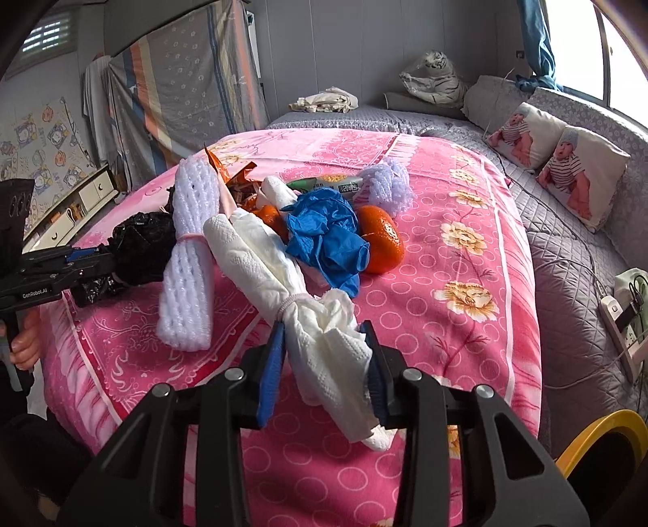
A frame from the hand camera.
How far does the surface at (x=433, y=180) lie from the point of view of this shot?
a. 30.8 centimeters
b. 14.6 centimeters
a
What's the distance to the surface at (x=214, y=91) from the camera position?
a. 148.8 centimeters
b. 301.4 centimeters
a
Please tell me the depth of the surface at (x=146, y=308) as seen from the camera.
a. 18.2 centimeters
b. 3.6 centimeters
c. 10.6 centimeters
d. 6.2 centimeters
a
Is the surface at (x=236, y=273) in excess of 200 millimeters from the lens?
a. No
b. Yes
a
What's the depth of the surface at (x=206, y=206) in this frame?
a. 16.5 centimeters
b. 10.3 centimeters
a
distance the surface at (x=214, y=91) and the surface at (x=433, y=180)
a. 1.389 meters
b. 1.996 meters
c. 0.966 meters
b
